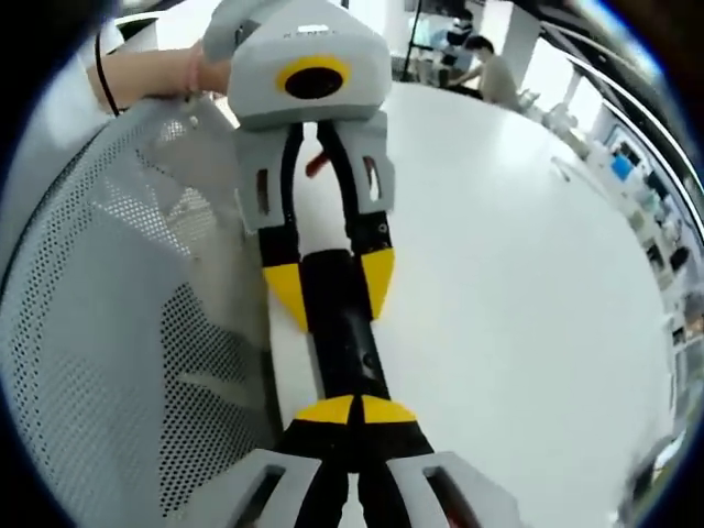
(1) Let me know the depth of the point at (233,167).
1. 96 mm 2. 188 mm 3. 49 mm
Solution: 2
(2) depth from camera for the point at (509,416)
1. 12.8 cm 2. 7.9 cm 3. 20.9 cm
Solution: 1
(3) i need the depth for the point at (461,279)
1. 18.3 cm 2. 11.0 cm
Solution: 1
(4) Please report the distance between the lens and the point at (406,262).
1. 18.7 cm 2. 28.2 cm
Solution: 1
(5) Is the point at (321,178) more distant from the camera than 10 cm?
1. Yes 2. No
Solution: 1
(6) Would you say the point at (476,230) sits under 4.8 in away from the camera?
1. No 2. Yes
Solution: 1
